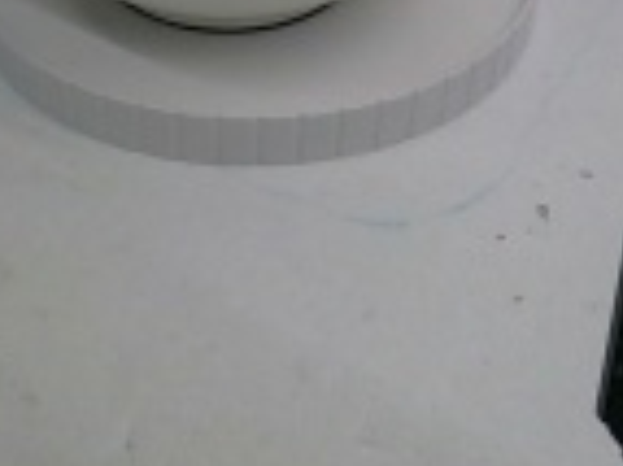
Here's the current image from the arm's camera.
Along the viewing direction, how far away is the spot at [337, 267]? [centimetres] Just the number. 21.9
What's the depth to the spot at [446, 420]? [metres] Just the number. 0.191
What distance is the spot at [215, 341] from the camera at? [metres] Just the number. 0.202
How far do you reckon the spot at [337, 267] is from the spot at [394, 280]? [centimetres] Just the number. 1.3
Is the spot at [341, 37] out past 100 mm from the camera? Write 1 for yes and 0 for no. 1
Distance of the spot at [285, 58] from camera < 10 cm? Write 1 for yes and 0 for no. 0
